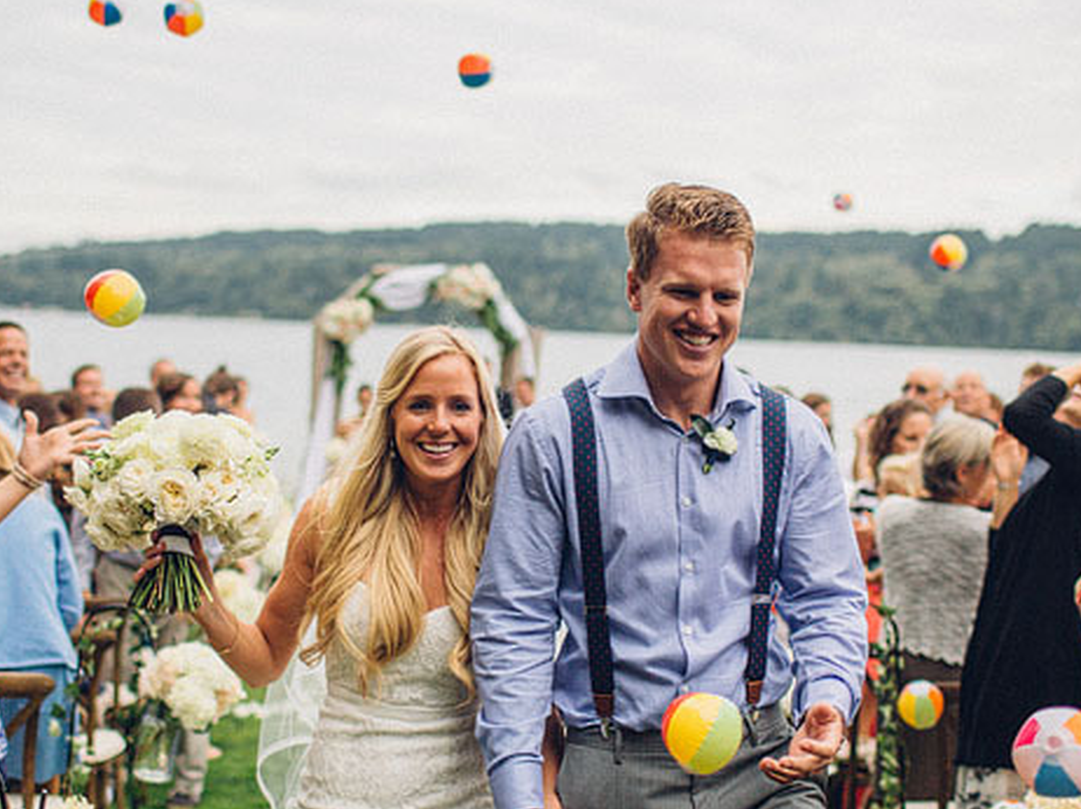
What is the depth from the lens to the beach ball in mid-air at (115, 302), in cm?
437.9
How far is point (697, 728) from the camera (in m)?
2.713
